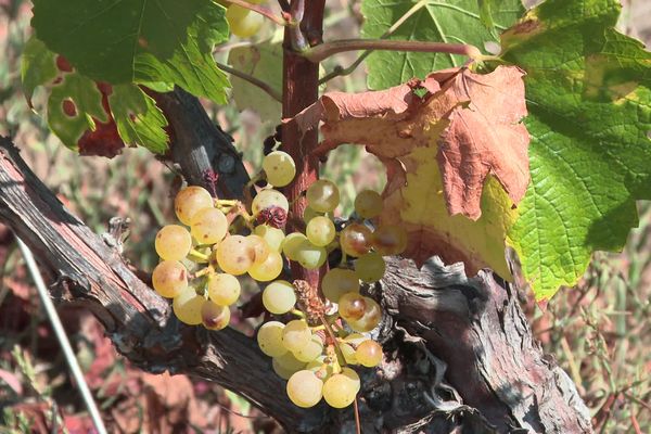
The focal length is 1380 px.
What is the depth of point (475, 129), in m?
0.512
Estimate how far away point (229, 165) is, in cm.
64.3
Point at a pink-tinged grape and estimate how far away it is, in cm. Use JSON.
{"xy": [234, 255], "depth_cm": 53.3}
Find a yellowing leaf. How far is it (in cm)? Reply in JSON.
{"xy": [442, 156], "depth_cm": 52.1}
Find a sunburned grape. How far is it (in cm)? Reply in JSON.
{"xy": [191, 203], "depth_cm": 54.9}
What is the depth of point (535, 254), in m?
0.559
